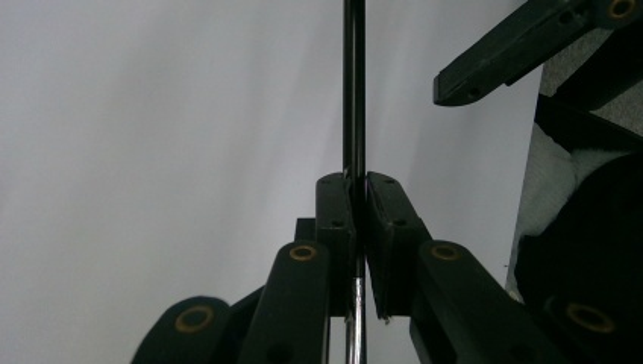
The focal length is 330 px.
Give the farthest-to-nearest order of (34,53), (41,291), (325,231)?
(34,53) > (41,291) > (325,231)

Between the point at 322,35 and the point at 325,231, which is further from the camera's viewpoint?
the point at 322,35

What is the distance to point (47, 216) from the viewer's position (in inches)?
6.77

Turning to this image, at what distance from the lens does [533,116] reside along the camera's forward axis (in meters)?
0.20

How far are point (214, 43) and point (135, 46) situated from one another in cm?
4.6

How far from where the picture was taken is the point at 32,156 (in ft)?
0.58

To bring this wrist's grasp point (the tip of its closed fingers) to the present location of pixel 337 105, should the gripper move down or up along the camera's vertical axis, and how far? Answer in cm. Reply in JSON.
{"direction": "up", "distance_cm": 5.3}

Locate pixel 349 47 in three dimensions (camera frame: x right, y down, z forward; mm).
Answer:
(8, -38, 94)

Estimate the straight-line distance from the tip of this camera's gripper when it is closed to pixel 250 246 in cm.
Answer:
8.3

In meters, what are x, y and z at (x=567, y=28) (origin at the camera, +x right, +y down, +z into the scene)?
(0.060, -0.038, 0.079)

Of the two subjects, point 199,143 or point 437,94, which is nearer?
point 437,94

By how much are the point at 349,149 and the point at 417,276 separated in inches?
1.60

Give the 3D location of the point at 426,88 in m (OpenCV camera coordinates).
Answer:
(0.064, -0.057, 0.201)

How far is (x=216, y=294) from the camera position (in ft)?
0.56

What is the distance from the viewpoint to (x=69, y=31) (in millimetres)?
193

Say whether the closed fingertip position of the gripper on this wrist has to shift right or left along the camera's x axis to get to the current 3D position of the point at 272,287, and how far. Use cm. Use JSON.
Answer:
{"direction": "left", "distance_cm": 1.8}

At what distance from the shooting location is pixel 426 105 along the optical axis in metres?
0.20

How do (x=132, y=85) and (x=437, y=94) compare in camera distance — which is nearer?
(x=437, y=94)

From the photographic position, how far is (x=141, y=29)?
0.20 metres

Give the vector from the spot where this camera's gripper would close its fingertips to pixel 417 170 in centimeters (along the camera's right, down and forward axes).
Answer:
(4.6, -1.4, 7.7)

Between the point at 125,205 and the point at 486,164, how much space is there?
205 mm

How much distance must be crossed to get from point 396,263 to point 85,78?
0.678 feet

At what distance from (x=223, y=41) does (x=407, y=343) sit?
20.1 cm

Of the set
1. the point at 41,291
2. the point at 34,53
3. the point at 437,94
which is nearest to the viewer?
the point at 437,94

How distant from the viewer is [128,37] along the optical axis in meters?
0.20

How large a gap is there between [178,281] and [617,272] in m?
0.32

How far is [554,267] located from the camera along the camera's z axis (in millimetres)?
294
